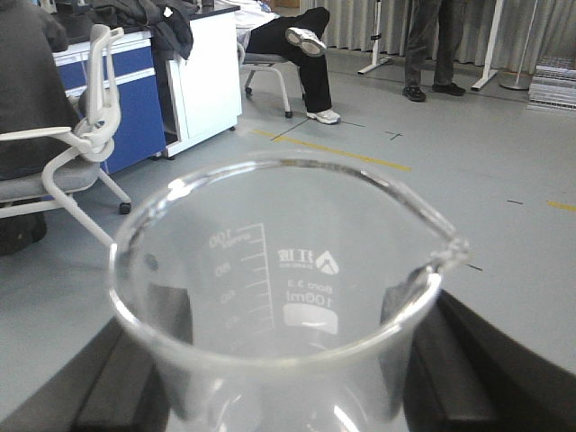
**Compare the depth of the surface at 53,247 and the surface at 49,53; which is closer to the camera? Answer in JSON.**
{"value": "surface at 49,53"}

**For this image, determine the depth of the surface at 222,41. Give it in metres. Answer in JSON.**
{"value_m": 2.73}

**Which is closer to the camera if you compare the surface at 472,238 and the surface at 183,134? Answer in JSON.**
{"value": "surface at 472,238"}

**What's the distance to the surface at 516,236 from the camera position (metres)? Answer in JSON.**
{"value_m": 1.95}

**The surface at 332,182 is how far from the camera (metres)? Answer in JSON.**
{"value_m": 0.13}

